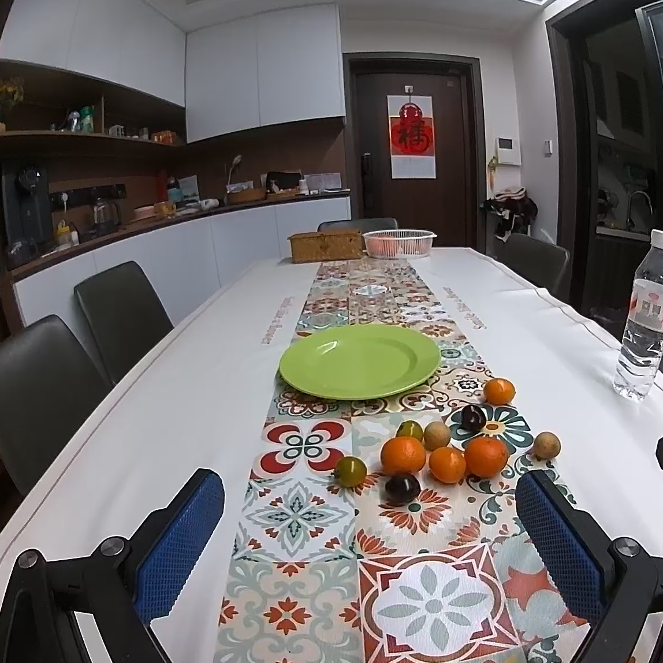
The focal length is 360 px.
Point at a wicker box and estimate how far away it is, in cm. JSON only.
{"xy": [314, 245], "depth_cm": 118.0}
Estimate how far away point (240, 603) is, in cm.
19.8
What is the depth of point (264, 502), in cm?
28.6
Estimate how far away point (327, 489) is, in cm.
30.0
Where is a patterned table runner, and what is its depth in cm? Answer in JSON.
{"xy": [365, 610], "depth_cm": 19.6}
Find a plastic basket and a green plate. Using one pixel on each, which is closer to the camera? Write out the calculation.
Plastic basket: pixel (384, 243), depth ≈ 114.5 cm
Green plate: pixel (349, 362), depth ≈ 49.7 cm
Depths: 49.7 < 114.5
Answer: green plate
